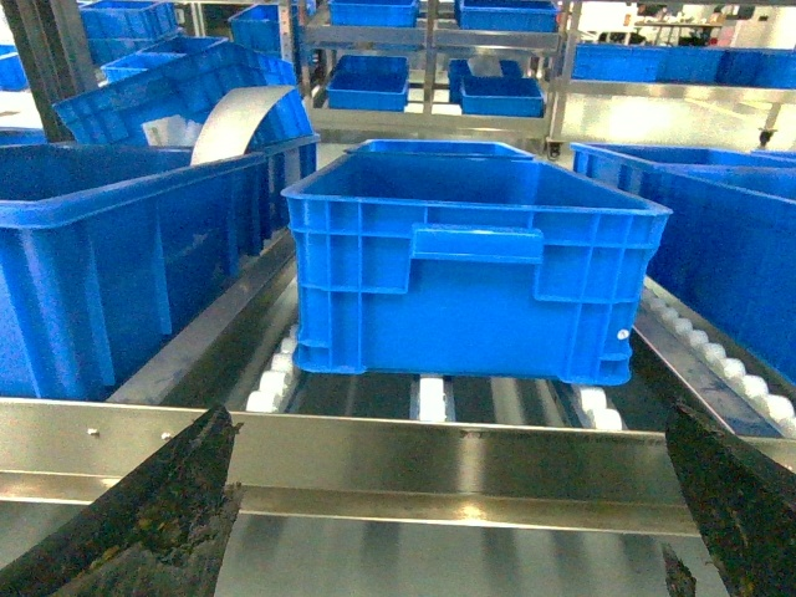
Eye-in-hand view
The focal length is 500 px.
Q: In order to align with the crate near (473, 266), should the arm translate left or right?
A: The answer is right.
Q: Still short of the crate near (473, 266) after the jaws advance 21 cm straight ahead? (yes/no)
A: yes
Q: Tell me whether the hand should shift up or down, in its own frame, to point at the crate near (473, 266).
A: Go down.
